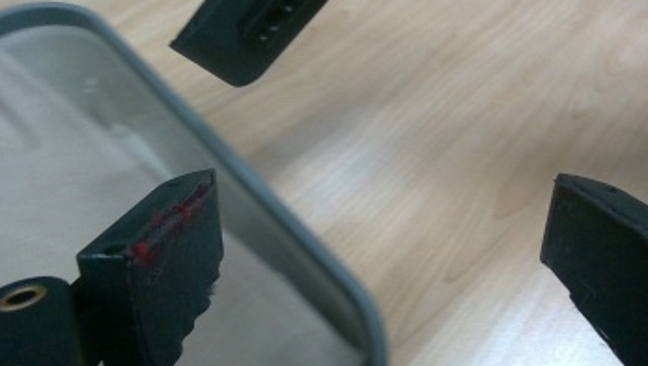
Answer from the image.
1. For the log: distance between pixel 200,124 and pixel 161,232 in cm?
11.7 cm
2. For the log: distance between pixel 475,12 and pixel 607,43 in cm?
12.8 cm
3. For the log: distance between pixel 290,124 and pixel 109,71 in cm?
11.9 cm
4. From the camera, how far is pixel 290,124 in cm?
30.3 cm, roughly.
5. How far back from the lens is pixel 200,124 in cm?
The camera is 18.2 cm from pixel 200,124.
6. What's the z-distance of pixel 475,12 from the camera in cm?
Roughly 39.1 cm.
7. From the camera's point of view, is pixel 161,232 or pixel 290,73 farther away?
Pixel 290,73.
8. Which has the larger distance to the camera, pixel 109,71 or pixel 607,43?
Pixel 607,43 is further away.
